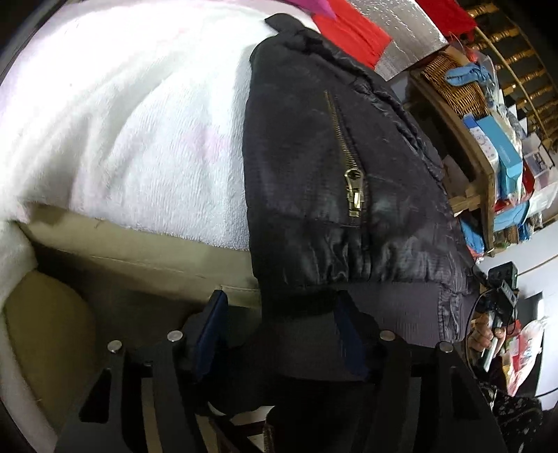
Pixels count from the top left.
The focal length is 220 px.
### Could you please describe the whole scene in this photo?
A black jacket with a brass-coloured zip hangs over the edge of what looks like a bed or sofa covered with a fluffy white blanket, and the gripper's dark fingers reach in from the bottom. On the right there is a wooden shelf or table with a woven basket and a clutter of blue, white and red items. Part of a hand holding a dark device can be seen at the right edge.

### Taking depth into account, what's the distance between the black quilted jacket near <314, 167> and the brass zip near <353, 199> in cm?
about 3 cm

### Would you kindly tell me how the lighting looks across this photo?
The white blanket is brightly lit, while the area beneath it and around the gripper is quite dark.

